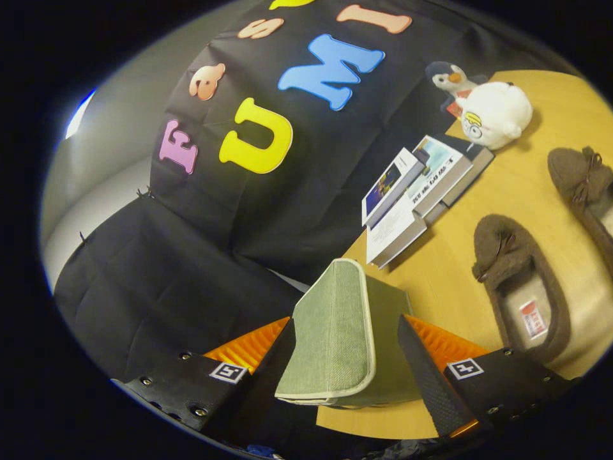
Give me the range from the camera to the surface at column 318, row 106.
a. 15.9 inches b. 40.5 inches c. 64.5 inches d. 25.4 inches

d. 25.4 inches

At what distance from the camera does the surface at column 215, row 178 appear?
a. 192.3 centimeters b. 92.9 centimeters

b. 92.9 centimeters

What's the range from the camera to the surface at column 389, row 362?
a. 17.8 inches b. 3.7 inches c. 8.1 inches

c. 8.1 inches

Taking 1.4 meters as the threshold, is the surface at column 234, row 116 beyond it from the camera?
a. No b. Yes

a. No

